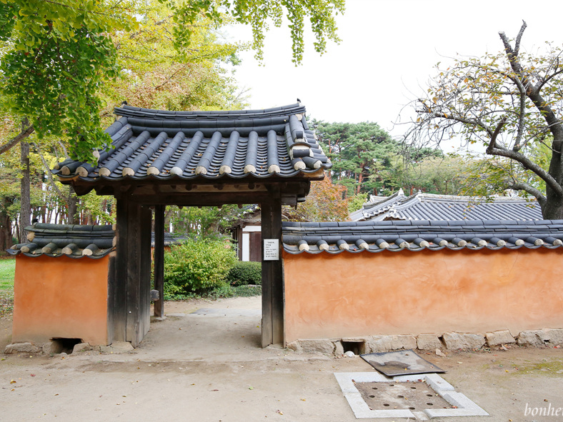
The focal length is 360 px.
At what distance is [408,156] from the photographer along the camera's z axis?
761cm

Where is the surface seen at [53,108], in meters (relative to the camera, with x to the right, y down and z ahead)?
(-3.26, -1.46, 4.98)

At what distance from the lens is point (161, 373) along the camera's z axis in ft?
15.1

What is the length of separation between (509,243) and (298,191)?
337cm

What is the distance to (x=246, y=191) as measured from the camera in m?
5.67

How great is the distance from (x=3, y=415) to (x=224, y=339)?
11.1ft

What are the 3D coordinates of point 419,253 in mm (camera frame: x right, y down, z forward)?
(2128, 651, 5556)

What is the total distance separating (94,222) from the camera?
28437mm

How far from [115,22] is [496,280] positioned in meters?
6.49

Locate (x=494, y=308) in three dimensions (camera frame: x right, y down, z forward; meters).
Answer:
(3.27, 1.50, 5.58)

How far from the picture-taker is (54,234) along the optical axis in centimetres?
539

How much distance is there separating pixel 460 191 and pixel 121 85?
9.57 metres

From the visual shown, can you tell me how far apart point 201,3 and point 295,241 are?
12.9ft

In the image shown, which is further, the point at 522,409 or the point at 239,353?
the point at 239,353

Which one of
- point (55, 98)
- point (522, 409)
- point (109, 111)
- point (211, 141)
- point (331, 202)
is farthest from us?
point (331, 202)

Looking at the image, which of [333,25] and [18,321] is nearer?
[18,321]

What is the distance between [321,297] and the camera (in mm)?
5384

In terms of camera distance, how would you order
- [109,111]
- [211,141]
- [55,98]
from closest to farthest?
[55,98] → [211,141] → [109,111]

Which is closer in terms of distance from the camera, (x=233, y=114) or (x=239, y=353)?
(x=239, y=353)

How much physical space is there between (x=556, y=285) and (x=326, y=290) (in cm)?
362

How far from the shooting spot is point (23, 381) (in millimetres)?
4222

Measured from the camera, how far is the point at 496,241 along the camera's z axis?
5.56 meters

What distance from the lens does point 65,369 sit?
15.2ft
